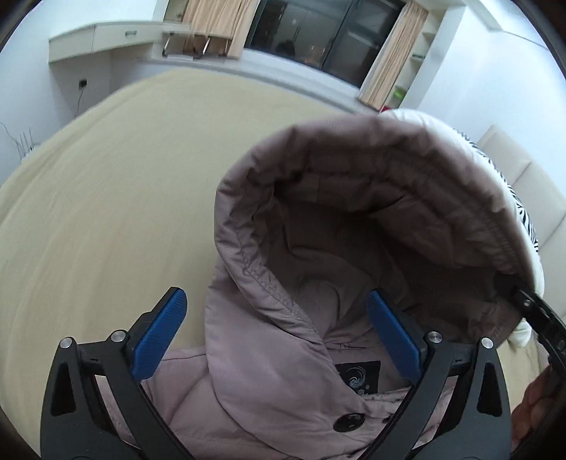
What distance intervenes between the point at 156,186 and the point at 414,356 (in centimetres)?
33.6

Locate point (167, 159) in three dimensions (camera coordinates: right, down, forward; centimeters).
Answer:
(-19.0, -12.4, 32.8)

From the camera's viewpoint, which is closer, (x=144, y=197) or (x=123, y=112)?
(x=144, y=197)

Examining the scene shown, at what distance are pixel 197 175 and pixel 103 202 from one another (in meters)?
0.159

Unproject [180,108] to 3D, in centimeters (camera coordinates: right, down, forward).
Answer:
(-26.3, -33.3, 48.1)

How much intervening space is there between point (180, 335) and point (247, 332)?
7.1cm

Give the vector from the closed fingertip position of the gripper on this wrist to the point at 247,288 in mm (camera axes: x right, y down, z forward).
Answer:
(-20, 3, 10)

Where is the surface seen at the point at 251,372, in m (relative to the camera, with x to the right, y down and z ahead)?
(-0.020, 0.111, 0.145)

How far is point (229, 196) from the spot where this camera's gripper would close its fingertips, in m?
0.065

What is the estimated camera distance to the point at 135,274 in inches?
7.48

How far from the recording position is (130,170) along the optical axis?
0.275 metres

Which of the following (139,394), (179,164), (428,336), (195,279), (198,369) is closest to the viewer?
(139,394)

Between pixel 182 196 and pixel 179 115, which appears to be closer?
pixel 182 196

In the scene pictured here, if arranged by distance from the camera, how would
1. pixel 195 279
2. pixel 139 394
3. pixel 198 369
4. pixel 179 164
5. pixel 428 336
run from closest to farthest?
1. pixel 139 394
2. pixel 428 336
3. pixel 198 369
4. pixel 195 279
5. pixel 179 164

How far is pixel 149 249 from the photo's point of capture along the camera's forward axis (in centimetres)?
21.6

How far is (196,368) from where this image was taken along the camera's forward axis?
0.148 m

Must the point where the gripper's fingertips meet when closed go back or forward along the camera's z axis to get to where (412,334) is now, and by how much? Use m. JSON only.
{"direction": "back", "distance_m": 0.063}

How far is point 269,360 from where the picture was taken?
0.488 ft

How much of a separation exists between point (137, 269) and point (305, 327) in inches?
6.97

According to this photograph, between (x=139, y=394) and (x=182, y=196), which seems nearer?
(x=139, y=394)

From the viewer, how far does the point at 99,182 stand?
0.767 feet

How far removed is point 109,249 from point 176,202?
116 millimetres

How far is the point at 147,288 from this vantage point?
0.616 ft

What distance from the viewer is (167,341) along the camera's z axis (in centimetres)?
7.9

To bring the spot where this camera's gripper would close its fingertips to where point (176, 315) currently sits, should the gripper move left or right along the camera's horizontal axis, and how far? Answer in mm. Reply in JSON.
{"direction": "left", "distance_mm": 48}

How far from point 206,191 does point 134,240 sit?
0.138m

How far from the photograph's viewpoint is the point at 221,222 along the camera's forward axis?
14.0cm
